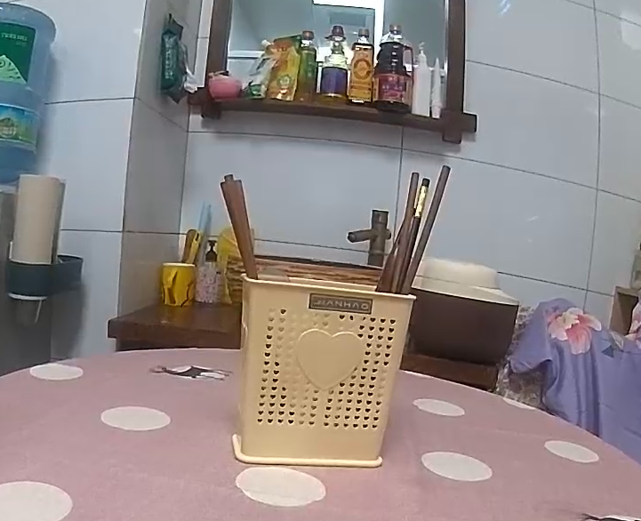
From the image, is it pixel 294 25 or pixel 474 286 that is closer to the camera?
pixel 474 286

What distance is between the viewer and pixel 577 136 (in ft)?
4.815

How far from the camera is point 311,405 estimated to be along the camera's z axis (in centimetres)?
44.5

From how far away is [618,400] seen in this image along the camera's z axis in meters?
0.963

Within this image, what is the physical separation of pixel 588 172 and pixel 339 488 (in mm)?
1395

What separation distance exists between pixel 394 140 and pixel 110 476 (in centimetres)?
128.0

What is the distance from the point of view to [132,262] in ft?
3.852

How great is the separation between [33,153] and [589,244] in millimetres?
1461

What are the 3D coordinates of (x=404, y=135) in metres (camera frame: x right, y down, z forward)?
(0.236, -0.352, 1.487)

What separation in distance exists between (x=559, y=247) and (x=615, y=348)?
1.724 ft

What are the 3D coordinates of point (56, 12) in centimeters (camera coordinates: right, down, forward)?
(-58.4, -62.8, 110.2)

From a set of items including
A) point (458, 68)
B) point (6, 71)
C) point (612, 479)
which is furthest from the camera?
point (458, 68)

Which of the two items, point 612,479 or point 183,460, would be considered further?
point 612,479

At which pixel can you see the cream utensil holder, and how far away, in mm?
(324, 380), 444 mm

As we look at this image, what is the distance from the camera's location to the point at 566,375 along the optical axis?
3.183 ft

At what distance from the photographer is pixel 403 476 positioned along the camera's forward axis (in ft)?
1.460

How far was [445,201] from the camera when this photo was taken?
4.880ft

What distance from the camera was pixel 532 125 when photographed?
1.473 m
